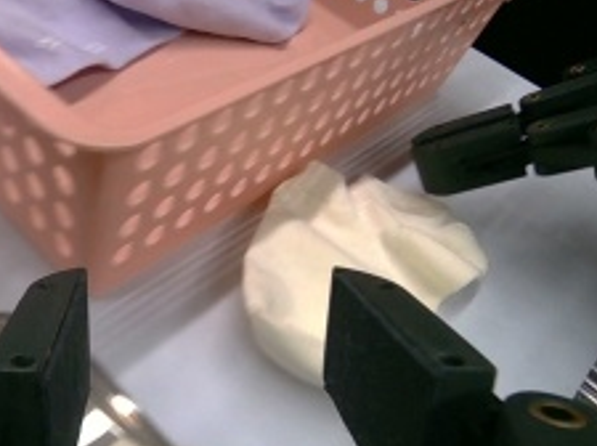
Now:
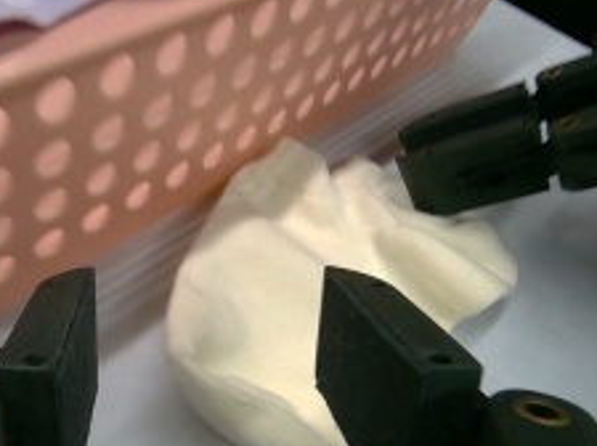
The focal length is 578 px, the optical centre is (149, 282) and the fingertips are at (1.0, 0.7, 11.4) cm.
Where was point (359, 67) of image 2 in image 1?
[366, 106]
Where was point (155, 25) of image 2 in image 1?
[252, 90]
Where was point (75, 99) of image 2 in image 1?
[197, 136]
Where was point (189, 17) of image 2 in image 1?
[270, 82]
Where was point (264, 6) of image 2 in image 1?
[311, 72]
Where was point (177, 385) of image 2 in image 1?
[250, 334]
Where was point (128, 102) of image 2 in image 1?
[223, 137]
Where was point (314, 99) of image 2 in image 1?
[333, 131]
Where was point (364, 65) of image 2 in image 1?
[370, 104]
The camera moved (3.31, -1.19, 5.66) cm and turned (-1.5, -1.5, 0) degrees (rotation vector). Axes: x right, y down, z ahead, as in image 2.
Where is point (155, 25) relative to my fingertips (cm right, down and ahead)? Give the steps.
Same point in image 1: (252, 90)
Lens distortion: small
With the camera's turn undone = (252, 90) rotated by (1.5, 1.5, 0) degrees = (269, 72)
Disparity in x = 269 - 155 = 114 px
Pixels from centre = 269 - 149 = 120 px
Depth = (focal length * move right - pixels from centre * move ahead) / disparity = (578 * 3.31 - 120 * 5.66) / 114 = (1913.18 - 679.2) / 114 = 1233.98 / 114 = 10.8 cm
Right of the camera = (x - centre x) * depth / focal length = (155 - 149) * 10.8 / 578 = 0.1 cm
Down from the camera = (y - centre y) * depth / focal length = (25 - 282) * 10.8 / 578 = -4.8 cm
Offset = (right, down, depth) - fingertips = (0.1, -4.8, 10.8) - (1.0, 0.7, 11.4) = (-0.9, -5.5, -0.6) cm
If I closed now, would that point be between the fingertips? no
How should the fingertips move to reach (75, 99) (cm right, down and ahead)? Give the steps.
Same point in image 1: (197, 136)
Lens distortion: small
With the camera's turn undone = (197, 136) rotated by (1.5, 1.5, 0) degrees = (213, 119)
Disparity in x = 213 - 75 = 138 px
Pixels from centre = 213 - 149 = 64 px
Depth = (focal length * move right - pixels from centre * move ahead) / disparity = (578 * 3.31 - 64 * 5.66) / 138 = (1913.18 - 362.24) / 138 = 1550.94 / 138 = 11.2 cm
Right of the camera = (x - centre x) * depth / focal length = (75 - 149) * 11.2 / 578 = -1.4 cm
Down from the camera = (y - centre y) * depth / focal length = (99 - 282) * 11.2 / 578 = -3.5 cm
Offset = (right, down, depth) - fingertips = (-1.4, -3.5, 11.2) - (1.0, 0.7, 11.4) = (-2.4, -4.2, -0.2) cm
If I closed now, would that point be between the fingertips? no
